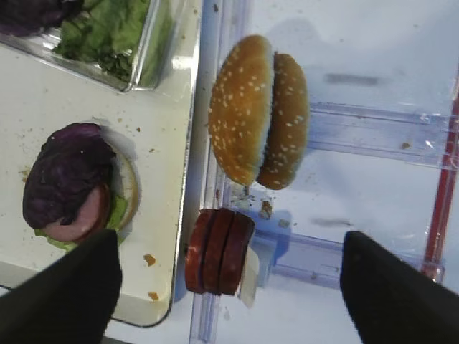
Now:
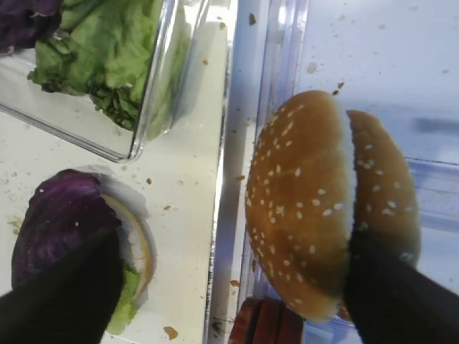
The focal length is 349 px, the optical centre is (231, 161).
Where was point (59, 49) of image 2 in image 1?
[79, 26]
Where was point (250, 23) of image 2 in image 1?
[214, 10]
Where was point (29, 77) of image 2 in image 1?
[53, 51]
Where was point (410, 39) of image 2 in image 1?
[319, 20]
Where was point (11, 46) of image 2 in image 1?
[42, 27]
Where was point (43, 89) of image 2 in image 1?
[64, 57]
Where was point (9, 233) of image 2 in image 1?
[19, 181]
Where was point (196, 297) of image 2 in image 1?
[171, 225]
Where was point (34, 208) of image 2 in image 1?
[45, 149]
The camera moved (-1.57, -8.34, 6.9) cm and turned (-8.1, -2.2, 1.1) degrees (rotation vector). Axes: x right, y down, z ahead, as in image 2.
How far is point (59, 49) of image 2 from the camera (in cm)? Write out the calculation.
Match in image 1: (79, 26)
Lens distortion: small
Without the rotation = (79, 26) rotated by (8.1, 2.2, -1.1) degrees = (82, -28)
Shift in y = -28 - 49 = -77 px
Pixels from centre = -28 - 161 = -189 px
Depth = (focal length * move down - pixels from centre * move ahead) / shift = (349 * (-8.34) - (-189) * 6.9) / (-77) = (-2910.66 - (-1304.1)) / (-77) = -1606.56 / (-77) = 20.9 cm
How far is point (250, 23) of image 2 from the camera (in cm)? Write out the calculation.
Match in image 1: (214, 10)
Lens distortion: small
Without the rotation = (214, 10) rotated by (8.1, 2.2, -1.1) degrees = (223, -52)
Shift in y = -52 - 23 = -75 px
Pixels from centre = -52 - 161 = -213 px
Depth = (focal length * move down - pixels from centre * move ahead) / shift = (349 * (-8.34) - (-213) * 6.9) / (-75) = (-2910.66 - (-1469.7)) / (-75) = -1440.96 / (-75) = 19.2 cm
